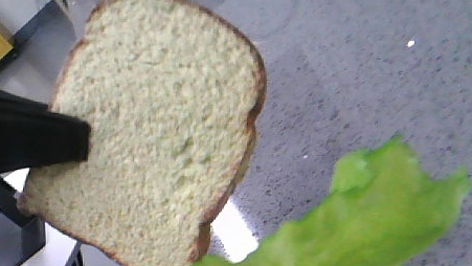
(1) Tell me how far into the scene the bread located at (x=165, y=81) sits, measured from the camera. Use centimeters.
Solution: Around 24.7 centimeters
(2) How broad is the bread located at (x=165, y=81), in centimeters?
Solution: Around 10.4 centimeters
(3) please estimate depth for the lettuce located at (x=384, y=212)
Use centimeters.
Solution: Around 16.3 centimeters
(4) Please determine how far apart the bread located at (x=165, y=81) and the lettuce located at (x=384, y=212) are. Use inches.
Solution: Around 4.9 inches
